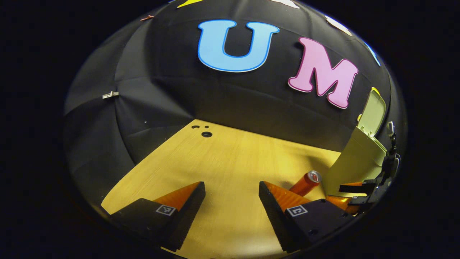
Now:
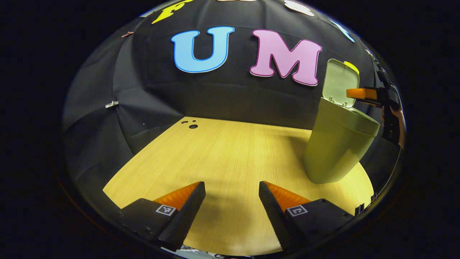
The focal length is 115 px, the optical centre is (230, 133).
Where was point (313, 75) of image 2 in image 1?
[345, 98]
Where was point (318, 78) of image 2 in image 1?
[349, 101]
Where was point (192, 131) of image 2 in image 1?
[205, 140]
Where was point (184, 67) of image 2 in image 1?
[208, 61]
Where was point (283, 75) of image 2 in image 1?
[320, 93]
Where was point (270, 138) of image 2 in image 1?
[291, 158]
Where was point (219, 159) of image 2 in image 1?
[243, 183]
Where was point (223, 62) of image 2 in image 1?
[260, 64]
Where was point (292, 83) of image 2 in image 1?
[325, 102]
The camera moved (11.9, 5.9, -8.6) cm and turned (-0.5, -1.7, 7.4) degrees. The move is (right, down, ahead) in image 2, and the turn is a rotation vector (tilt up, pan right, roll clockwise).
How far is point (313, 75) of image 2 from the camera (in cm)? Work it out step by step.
Same point in image 1: (345, 98)
Lens distortion: too large to triangulate
Depth by eye ≈ 38.0 cm
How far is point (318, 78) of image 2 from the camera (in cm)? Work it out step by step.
Same point in image 1: (349, 101)
Lens distortion: too large to triangulate
Depth by eye ≈ 37.5 cm
